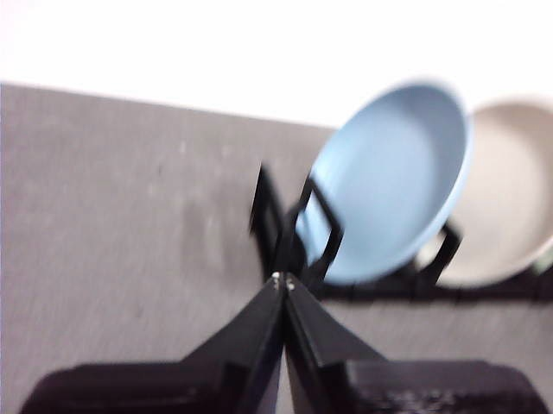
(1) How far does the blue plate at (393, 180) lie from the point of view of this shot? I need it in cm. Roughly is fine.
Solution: Roughly 38 centimetres from the viewpoint.
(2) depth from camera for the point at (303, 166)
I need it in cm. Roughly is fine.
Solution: It's about 63 centimetres away.
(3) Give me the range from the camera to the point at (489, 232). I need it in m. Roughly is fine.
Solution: 0.39 metres or so.
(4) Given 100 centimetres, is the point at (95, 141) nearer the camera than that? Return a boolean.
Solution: true
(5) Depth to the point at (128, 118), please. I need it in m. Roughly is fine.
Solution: Estimated at 0.65 metres.
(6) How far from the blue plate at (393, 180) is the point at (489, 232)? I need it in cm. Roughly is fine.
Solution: I get 11 centimetres.
